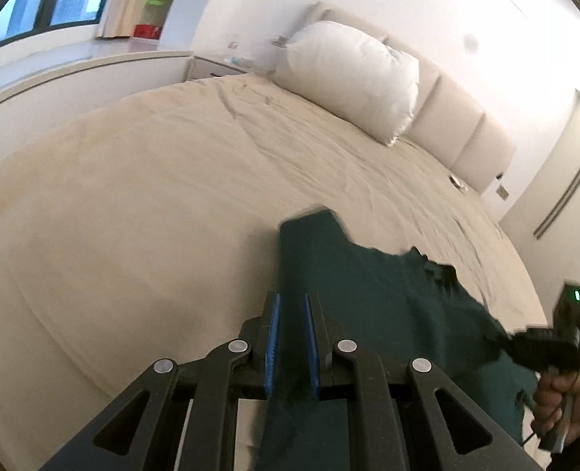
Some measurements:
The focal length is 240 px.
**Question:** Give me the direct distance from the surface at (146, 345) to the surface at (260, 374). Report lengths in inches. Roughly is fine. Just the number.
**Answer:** 5

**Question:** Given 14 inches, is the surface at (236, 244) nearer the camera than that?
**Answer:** Yes.

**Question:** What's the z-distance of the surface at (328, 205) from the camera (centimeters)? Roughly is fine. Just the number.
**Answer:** 38

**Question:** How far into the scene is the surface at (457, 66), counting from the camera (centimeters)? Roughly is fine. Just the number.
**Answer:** 118

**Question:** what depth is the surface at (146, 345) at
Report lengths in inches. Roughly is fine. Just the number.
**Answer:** 5

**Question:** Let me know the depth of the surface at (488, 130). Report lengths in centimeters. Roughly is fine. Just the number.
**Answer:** 131

